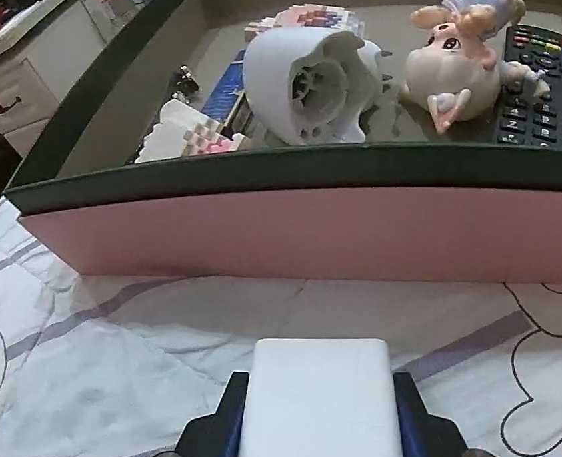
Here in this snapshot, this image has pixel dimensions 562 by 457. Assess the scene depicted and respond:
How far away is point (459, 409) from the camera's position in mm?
104

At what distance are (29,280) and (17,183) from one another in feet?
0.215

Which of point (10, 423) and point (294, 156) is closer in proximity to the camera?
point (294, 156)

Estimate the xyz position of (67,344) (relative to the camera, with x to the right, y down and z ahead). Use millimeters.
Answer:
(-94, 47, 156)

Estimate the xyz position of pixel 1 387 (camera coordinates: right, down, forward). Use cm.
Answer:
(-13.6, 6.9, 15.2)

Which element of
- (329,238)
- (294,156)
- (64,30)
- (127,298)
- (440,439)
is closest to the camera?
(440,439)

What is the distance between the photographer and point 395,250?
0.399ft

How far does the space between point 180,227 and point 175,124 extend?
4.6 centimetres

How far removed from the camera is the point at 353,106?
0.165 metres

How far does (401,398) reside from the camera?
9.5 cm

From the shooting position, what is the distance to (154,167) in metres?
0.115

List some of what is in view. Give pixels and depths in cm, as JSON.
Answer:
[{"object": "white wall charger", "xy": [320, 426], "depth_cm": 8.8}, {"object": "pink box", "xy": [393, 233], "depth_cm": 11.5}, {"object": "black remote", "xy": [547, 93], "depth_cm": 14.2}, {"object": "pig figurine", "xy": [453, 79], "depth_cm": 14.0}]

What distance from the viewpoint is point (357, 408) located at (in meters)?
0.092

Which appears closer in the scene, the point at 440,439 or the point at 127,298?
the point at 440,439

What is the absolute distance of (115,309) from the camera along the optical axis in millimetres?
160

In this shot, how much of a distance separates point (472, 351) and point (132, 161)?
179 mm

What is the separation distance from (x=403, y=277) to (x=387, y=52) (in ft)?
0.473

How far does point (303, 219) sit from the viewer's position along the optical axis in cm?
11.8
